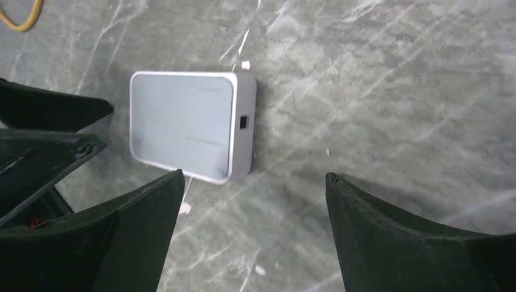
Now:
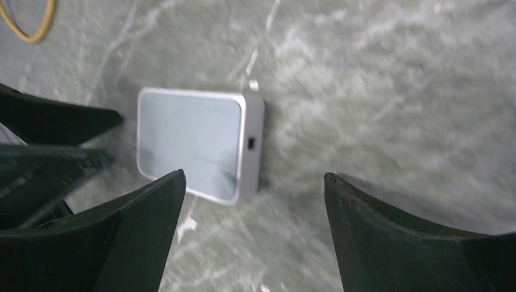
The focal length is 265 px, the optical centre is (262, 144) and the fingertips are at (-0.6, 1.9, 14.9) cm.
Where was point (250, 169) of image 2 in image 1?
[243, 148]
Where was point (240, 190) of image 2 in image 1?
[233, 170]
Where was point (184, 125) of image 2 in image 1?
[176, 106]
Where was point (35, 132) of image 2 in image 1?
[24, 120]
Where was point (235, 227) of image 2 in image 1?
[229, 207]
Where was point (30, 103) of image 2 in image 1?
[18, 92]
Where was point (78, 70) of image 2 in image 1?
[69, 58]
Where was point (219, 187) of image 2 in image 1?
[212, 168]
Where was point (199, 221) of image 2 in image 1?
[193, 204]
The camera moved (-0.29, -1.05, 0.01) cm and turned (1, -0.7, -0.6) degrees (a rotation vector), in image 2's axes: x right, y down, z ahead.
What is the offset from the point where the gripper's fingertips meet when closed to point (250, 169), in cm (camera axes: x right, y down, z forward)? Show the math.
In image 1: (243, 148)
Lens distortion: small
Without the rotation = (243, 148) rotated by (-1, 0.7, 0.6) degrees = (246, 152)
Disparity in y = 152 − 169 = -17 px
Pixels from centre = 152 − 144 = 8 px
Depth = (focal length × move down − pixels from centre × move ahead) / disparity = (265 × (-1.05) − 8 × 0.01) / (-17) = (-278.25 − 0.08) / (-17) = -278.33 / (-17) = 16.4 cm
Right of the camera = (x − centre x) × depth / focal length = (250 − 262) × 16.4 / 265 = -0.7 cm
Down from the camera = (y − centre y) × depth / focal length = (169 − 144) × 16.4 / 265 = 1.5 cm
Offset = (right, down, depth) − fingertips = (-0.7, 1.5, 16.4) − (-0.6, 1.9, 14.9) = (-0.1, -0.4, 1.5) cm
Between the fingers? maybe
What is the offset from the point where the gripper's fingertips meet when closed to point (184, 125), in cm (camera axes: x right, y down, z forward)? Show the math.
In image 1: (176, 106)
Lens distortion: small
Without the rotation = (176, 106) rotated by (-1, 0.7, 0.6) degrees = (180, 110)
Disparity in y = 110 − 125 = -15 px
Pixels from centre = 110 − 144 = -34 px
Depth = (focal length × move down − pixels from centre × move ahead) / disparity = (265 × (-1.05) − (-34) × 0.01) / (-15) = (-278.25 − (-0.34)) / (-15) = -277.91 / (-15) = 18.5 cm
Right of the camera = (x − centre x) × depth / focal length = (184 − 262) × 18.5 / 265 = -5.4 cm
Down from the camera = (y − centre y) × depth / focal length = (125 − 144) × 18.5 / 265 = -1.3 cm
Offset = (right, down, depth) − fingertips = (-5.4, -1.3, 18.5) − (-0.6, 1.9, 14.9) = (-4.8, -3.2, 3.6) cm
Between the fingers? no
